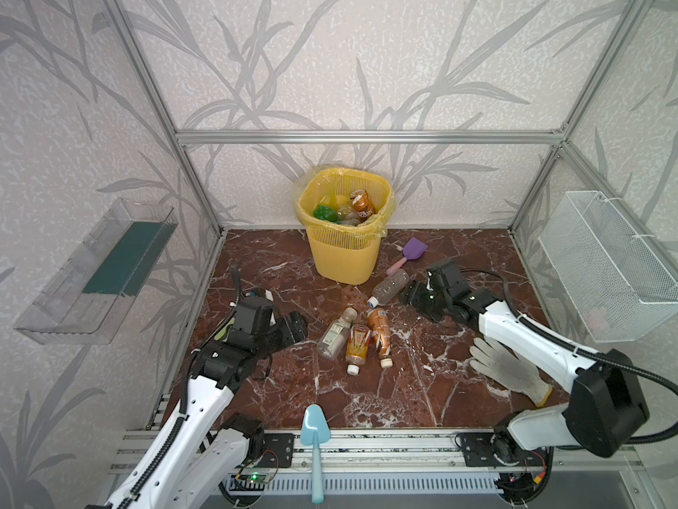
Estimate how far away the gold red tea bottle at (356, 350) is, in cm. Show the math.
Edges: (352, 376), (361, 323)
Real size ≈ 14.5 cm
Apparent size = √((361 - 352)² + (376 - 323)²) = 54 px
Focal length ≈ 310 px
Distance = focal length · real size / apparent size = 310 · 14.5 / 54 = 83.2 cm
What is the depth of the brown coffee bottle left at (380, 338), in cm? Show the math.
Edges: (376, 307), (385, 368)
Real size ≈ 16.9 cm
Apparent size = √((385 - 376)² + (368 - 307)²) = 62 px
Distance = focal length · real size / apparent size = 310 · 16.9 / 62 = 84.5 cm
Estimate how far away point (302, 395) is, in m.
0.837
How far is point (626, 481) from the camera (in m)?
0.714
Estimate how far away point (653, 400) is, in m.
0.713
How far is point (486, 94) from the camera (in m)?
0.901
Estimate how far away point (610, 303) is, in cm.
79.0
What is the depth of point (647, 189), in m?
0.728
